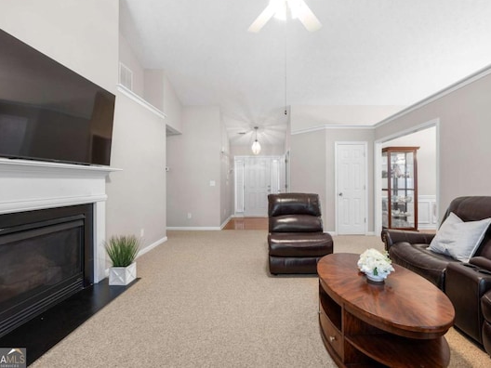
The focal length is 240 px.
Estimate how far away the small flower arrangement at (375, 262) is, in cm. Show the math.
Edge pixels: (357, 264), (392, 264)
Real span ≈ 24.0 cm
Apparent span = 392 - 357 = 35 px
Depth = focal length · real span / apparent span = 240 · 24.0 / 35 = 164.6 cm
